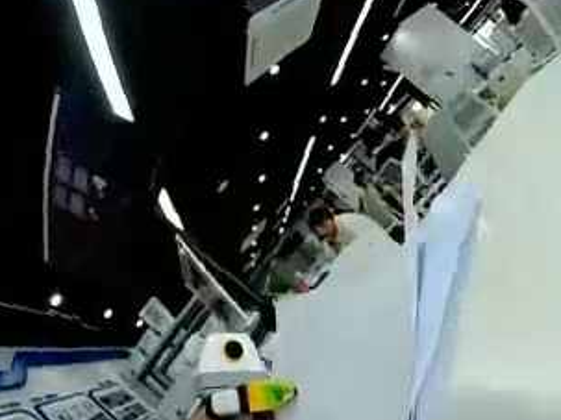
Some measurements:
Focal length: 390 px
Along the optical axis, the spot at (171, 398) lies beyond the spot at (271, 26) by 3.3 ft.
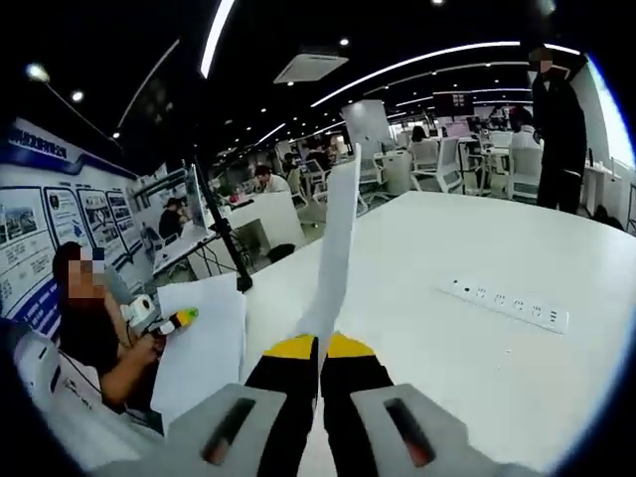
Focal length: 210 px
Along the optical axis, the spot at (186, 269) lies beyond the white table at pixel (467, 338) by 9.4 ft.
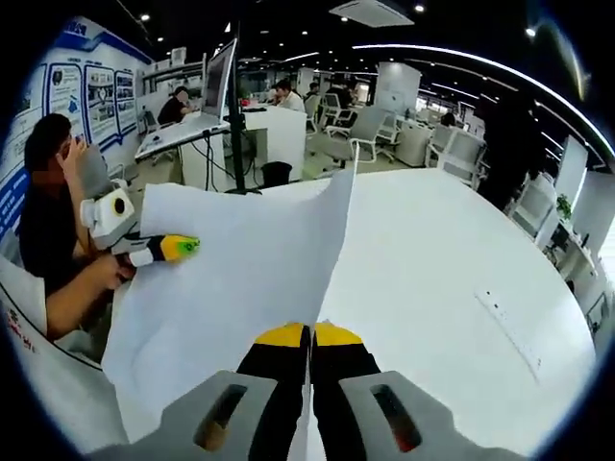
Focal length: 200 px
Along the optical axis, the spot at (426, 136) lies beyond the white table at pixel (461, 289) by 7.9 ft.
